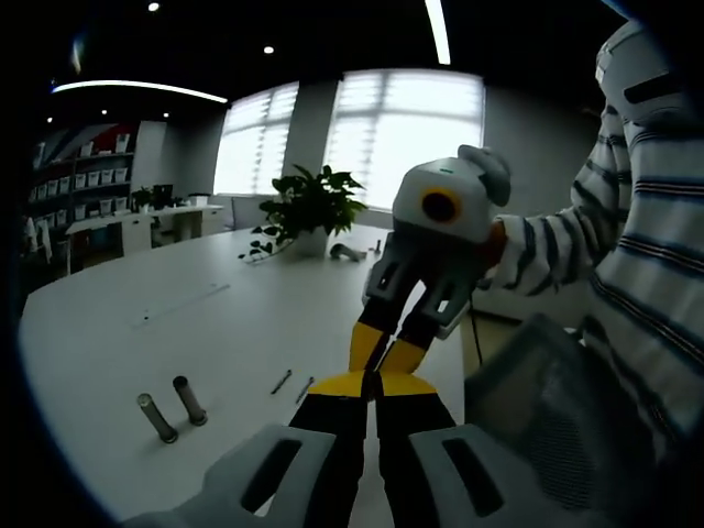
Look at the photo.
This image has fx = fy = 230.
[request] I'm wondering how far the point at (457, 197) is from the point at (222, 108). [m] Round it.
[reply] They're about 5.0 m apart.
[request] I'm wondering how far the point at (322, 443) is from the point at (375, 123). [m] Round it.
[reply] They're about 2.8 m apart.
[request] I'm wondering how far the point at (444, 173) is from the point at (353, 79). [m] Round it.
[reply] They're about 3.1 m apart.
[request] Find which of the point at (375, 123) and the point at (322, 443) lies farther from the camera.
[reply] The point at (375, 123) is deeper.
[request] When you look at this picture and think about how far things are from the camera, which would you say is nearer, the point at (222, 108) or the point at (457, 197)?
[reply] Should be the point at (457, 197).
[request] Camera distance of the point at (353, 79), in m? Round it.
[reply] Its depth is about 2.2 m.
